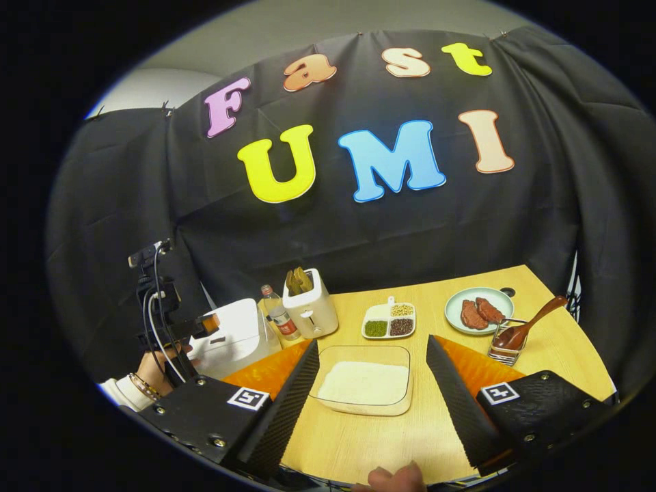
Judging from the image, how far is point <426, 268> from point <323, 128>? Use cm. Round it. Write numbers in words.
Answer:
seventy-two centimetres
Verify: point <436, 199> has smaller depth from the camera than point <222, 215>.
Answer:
yes
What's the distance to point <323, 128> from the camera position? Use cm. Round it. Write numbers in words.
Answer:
sixty-nine centimetres
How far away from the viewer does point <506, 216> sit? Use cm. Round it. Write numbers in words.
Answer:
sixty-four centimetres
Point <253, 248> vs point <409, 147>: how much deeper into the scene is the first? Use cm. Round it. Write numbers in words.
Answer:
twenty-four centimetres
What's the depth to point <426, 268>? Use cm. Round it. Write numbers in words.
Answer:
seventy-nine centimetres
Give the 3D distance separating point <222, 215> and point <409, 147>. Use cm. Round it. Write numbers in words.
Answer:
eighty centimetres
